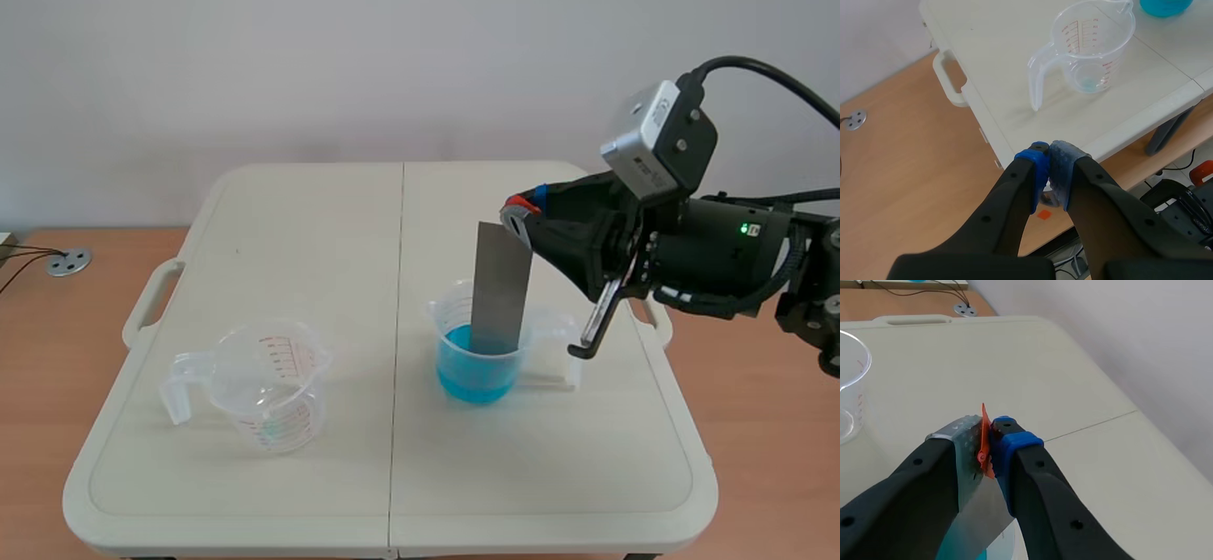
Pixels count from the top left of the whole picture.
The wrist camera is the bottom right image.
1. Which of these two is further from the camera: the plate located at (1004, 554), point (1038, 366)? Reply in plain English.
Looking at the plate located at (1004, 554) and point (1038, 366), the one further back is point (1038, 366).
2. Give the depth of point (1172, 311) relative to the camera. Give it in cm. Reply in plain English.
Point (1172, 311) sits 56.2 cm from the camera.
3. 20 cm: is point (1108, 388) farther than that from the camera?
Yes
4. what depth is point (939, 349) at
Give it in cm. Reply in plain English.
The camera is separated from point (939, 349) by 43.5 cm.
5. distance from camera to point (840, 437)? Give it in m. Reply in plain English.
The range from the camera to point (840, 437) is 0.283 m.
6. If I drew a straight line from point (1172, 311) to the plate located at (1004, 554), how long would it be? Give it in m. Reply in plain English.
The Euclidean distance from point (1172, 311) to the plate located at (1004, 554) measures 0.540 m.
